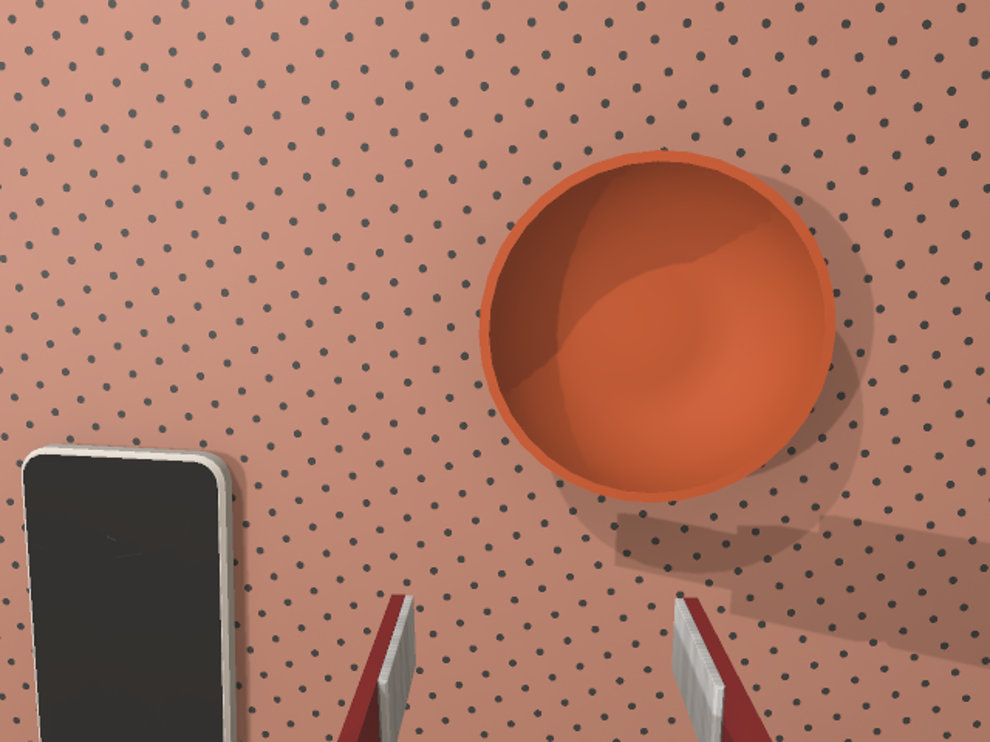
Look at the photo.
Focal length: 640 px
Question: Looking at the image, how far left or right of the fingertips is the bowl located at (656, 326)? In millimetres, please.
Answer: 40 mm right

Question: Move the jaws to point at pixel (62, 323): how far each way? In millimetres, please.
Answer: 167 mm left, then 63 mm up

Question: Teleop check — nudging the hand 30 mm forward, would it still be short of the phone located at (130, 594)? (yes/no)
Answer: yes

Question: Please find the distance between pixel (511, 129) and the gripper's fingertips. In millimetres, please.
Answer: 153 mm

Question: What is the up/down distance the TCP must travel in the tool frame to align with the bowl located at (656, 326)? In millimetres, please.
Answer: 63 mm up

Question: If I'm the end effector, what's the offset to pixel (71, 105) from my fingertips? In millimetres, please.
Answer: 157 mm left, then 136 mm up, then 86 mm forward

